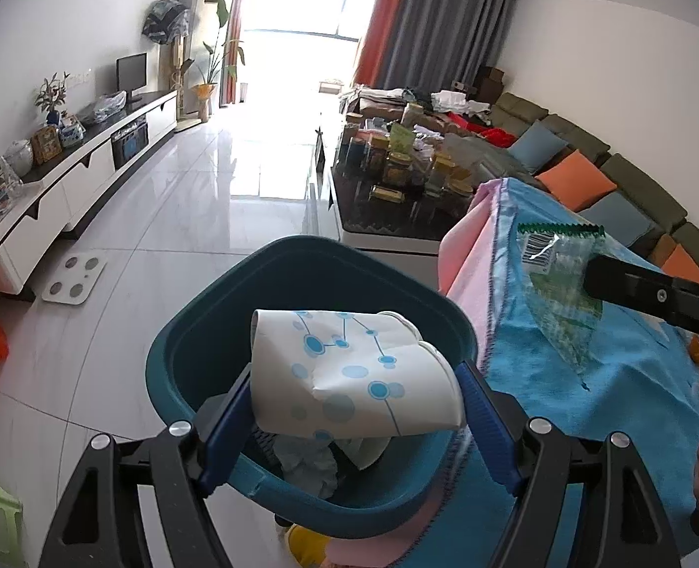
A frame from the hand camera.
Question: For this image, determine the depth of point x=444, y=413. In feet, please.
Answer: About 0.3 ft

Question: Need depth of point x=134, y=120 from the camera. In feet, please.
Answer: About 4.5 ft

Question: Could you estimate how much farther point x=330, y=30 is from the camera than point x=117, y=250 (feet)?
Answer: About 5.4 ft

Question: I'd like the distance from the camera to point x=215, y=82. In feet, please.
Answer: About 7.8 ft

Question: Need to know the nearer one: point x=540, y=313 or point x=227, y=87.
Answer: Point x=540, y=313

